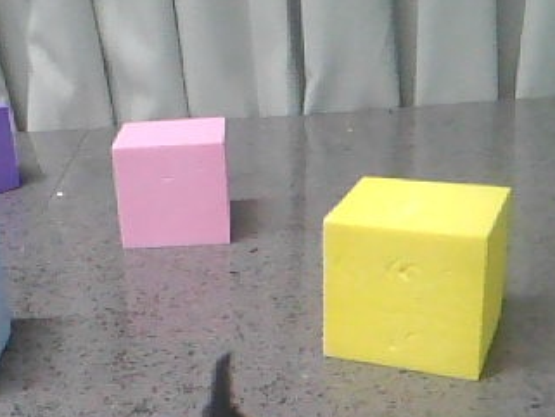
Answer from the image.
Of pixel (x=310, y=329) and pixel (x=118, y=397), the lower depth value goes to pixel (x=118, y=397).
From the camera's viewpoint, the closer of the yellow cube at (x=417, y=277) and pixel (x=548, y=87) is the yellow cube at (x=417, y=277).
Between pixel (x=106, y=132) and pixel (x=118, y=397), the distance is 453 mm.
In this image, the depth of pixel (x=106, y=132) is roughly 749 mm.
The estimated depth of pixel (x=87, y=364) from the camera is 355 mm.
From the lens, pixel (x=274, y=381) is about 337 mm away.
